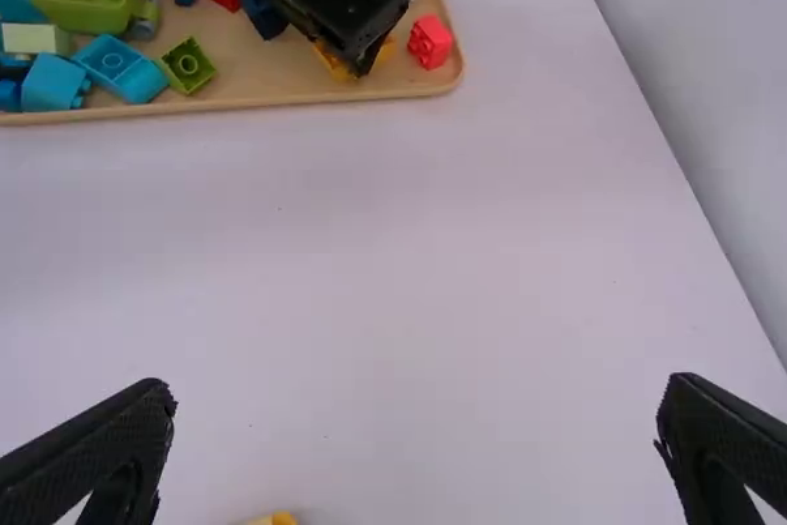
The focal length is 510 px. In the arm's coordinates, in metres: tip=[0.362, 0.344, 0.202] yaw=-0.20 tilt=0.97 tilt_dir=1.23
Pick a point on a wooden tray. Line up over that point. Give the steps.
Wooden tray: pixel (260, 93)
Spot straight below the gripper: (343, 470)
Error right in the image ~ -0.084 m
Error up in the image ~ 0.269 m
Image right, in the arm's axes = (cos(yaw), sin(yaw)) = (cos(-0.20), sin(-0.20)) = (0.980, -0.199)
Image up, in the arm's axes = (-sin(yaw), cos(yaw)) = (0.199, 0.980)
Move = error right * image right + error up * image up = -0.084 * (0.980, -0.199) + 0.269 * (0.199, 0.980) = (-0.029, 0.280) m
Goal = tip + move = (0.362, 0.344) + (-0.029, 0.280) = (0.333, 0.624) m
Distance to move = sqrt((-0.029)**2 + 0.280**2) = 0.281 m
Lined up already (within 0.02 m)? 0.281 >= 0.02, so no
